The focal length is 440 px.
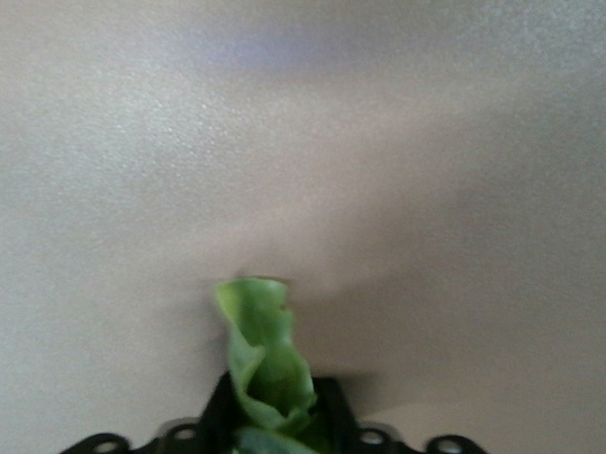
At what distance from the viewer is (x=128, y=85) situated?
120mm

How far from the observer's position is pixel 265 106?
120 mm

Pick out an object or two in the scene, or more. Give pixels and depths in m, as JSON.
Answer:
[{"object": "lettuce", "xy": [264, 407], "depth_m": 0.126}]

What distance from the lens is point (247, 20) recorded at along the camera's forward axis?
0.371 feet

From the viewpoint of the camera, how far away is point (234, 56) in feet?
0.381

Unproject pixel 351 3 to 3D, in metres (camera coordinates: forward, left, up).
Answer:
(0.110, -0.012, 0.055)

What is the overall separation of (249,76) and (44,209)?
0.076 m

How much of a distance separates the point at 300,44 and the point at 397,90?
0.028 m

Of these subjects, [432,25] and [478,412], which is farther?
[478,412]

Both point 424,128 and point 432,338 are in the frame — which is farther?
point 432,338

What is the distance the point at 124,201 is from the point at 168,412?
0.266ft

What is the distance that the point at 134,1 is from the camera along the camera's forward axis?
11.3 centimetres

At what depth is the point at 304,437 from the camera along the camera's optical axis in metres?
0.130

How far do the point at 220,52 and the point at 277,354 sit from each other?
87 millimetres

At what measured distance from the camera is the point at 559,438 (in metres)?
0.150

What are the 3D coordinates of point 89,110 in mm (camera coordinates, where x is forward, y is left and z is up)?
(123, 60, 32)

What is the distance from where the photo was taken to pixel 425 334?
139mm
